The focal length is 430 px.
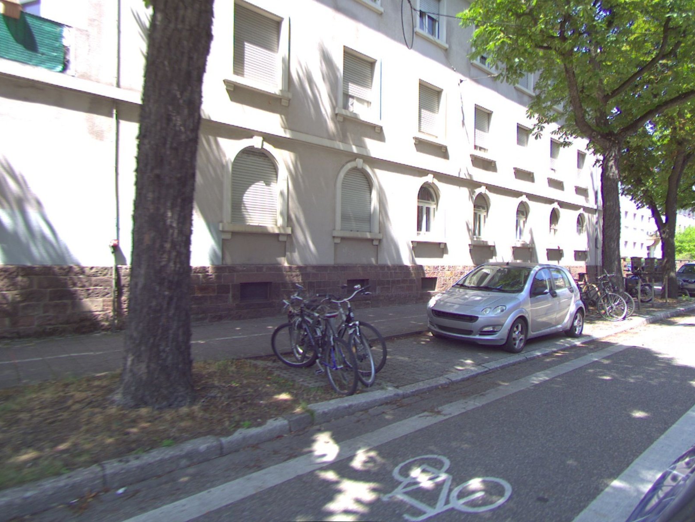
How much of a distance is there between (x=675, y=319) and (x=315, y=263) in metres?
9.72

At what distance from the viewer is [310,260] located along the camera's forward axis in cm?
1044

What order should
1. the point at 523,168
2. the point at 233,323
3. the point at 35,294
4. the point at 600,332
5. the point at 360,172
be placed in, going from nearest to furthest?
the point at 35,294, the point at 233,323, the point at 600,332, the point at 360,172, the point at 523,168

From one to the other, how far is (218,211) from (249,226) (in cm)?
73

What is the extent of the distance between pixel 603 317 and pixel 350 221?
6899 millimetres

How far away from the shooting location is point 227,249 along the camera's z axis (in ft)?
29.5

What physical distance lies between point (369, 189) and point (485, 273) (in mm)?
4626

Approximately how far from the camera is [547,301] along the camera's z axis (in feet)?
25.9

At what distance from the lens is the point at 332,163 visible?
35.4ft

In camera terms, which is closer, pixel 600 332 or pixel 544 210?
pixel 600 332

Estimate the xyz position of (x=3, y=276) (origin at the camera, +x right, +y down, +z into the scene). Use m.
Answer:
(-5.25, 0.23, 6.41)

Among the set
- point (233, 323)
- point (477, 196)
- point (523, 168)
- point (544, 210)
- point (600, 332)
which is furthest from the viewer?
point (544, 210)

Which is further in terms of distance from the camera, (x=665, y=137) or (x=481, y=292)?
(x=665, y=137)

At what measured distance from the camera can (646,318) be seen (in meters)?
11.1

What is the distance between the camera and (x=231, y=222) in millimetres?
8928

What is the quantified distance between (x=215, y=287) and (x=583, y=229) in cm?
1982

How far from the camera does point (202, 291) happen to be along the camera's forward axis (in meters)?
8.52

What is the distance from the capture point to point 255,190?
9510 millimetres

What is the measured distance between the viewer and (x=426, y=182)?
1357 cm

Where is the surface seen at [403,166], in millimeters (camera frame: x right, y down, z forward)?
(1621, -2651, 12617)

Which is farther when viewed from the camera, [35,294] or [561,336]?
[561,336]

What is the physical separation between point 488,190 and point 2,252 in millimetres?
14002

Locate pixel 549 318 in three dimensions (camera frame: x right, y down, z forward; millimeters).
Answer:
(3680, 1006, 7991)
